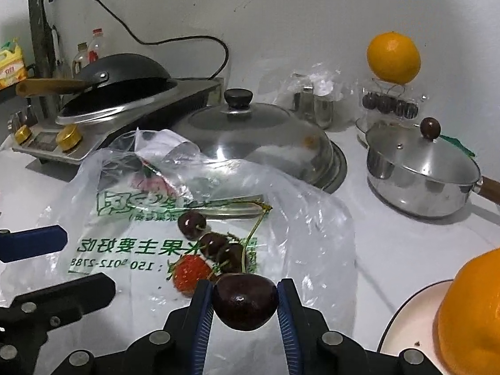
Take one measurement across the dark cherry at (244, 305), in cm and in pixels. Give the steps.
Physical size ≈ 2.6 cm
Edge pixels: (244, 272), (244, 331)
Apparent size = 331 − 272 = 59 px
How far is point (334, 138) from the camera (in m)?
0.48
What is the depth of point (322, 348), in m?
0.07
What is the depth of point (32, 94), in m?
0.29
